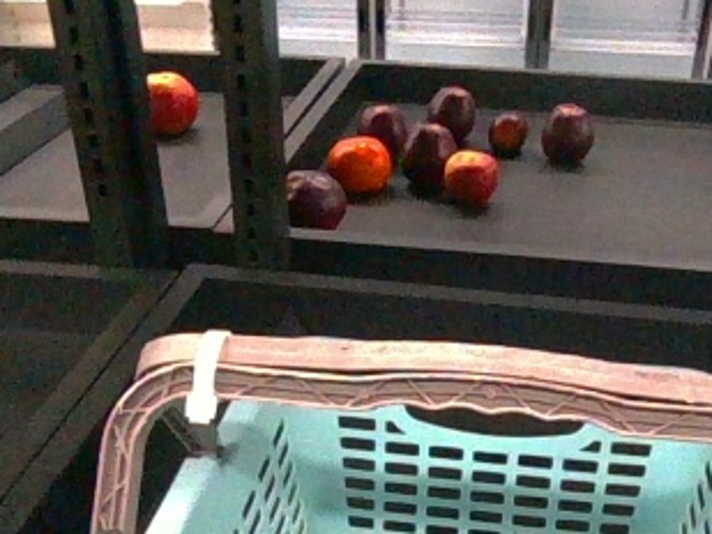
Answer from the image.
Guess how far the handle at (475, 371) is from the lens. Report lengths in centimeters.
~32.8 cm

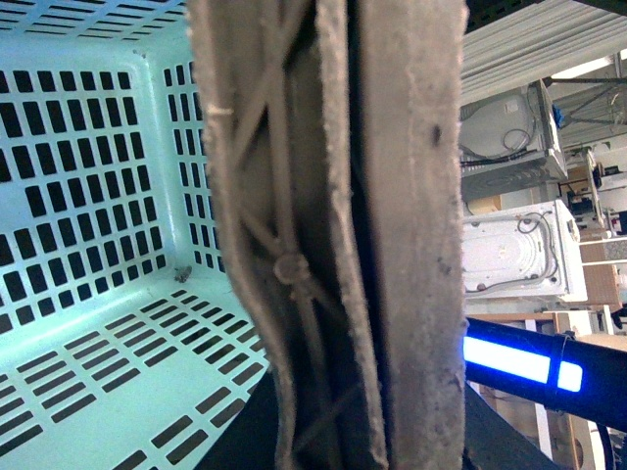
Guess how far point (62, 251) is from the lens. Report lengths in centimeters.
~15.9 cm

